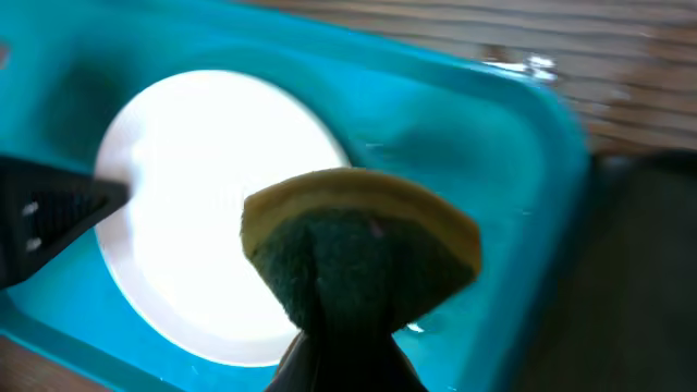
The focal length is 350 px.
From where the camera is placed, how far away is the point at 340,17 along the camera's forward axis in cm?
19.5

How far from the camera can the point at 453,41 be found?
18.2 centimetres

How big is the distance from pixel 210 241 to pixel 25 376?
0.274 m

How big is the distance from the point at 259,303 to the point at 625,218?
22.0cm

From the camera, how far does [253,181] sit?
0.223m

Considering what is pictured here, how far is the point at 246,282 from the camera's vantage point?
9.50 inches

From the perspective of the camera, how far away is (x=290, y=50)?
0.662 feet

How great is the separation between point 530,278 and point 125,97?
0.920ft

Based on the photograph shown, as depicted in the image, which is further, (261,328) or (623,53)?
(261,328)

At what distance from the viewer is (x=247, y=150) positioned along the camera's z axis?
0.723 ft

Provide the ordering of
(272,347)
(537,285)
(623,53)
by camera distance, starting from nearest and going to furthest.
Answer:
(623,53)
(537,285)
(272,347)

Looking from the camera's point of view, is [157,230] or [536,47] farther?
[157,230]

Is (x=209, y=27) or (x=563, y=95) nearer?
(x=563, y=95)

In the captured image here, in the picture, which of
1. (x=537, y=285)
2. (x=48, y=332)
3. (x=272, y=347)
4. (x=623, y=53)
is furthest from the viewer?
(x=48, y=332)

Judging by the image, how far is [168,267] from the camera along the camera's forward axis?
256mm

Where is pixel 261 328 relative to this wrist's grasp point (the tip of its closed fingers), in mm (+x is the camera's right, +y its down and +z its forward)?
(-58, 58, 151)

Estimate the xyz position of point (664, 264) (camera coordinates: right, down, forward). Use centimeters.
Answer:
(16.1, 3.5, 17.6)

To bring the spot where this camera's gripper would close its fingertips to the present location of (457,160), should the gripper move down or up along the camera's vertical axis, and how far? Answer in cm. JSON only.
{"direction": "up", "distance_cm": 5.3}

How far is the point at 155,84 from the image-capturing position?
0.219 m

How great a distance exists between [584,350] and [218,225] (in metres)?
0.232

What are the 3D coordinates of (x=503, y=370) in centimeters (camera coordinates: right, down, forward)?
(9.4, 10.5, 20.9)

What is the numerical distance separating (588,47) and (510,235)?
3.93 inches

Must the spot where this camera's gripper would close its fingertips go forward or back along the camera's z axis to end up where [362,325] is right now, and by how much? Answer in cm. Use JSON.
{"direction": "back", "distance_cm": 2.2}

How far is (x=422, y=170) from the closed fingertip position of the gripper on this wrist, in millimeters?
121

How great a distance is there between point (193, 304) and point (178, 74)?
0.161 metres

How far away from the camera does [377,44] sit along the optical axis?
18.4cm

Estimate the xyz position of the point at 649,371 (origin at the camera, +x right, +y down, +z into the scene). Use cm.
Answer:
(16.4, 9.5, 18.9)
